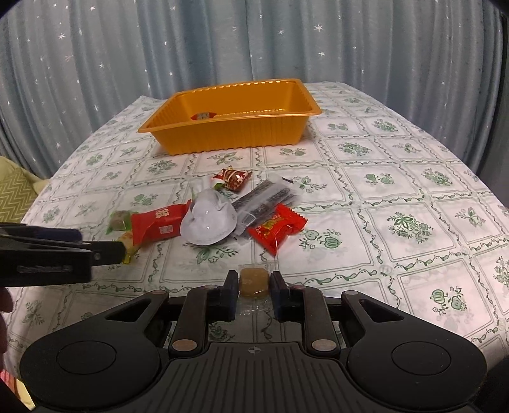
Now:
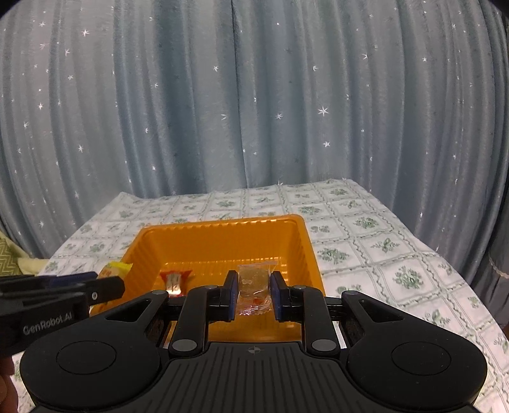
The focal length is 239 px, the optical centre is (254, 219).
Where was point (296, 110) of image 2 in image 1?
[296, 26]
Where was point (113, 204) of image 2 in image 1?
[133, 105]
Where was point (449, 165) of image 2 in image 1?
[438, 90]
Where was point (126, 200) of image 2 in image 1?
[146, 101]
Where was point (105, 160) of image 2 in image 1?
[126, 71]
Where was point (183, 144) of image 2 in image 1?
[197, 54]
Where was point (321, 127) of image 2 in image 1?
[317, 41]
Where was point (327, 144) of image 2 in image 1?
[322, 53]
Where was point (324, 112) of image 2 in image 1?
[319, 28]
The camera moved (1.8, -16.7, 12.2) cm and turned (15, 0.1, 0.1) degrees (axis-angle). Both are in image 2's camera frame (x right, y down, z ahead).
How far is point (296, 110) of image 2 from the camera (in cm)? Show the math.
Same point in image 1: (296, 26)
Lens distortion: too large to triangulate
Estimated depth ~ 67.2 cm
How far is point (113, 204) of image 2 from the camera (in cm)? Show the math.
Same point in image 1: (133, 105)
Lens distortion: too large to triangulate
Estimated depth ~ 66.0 cm
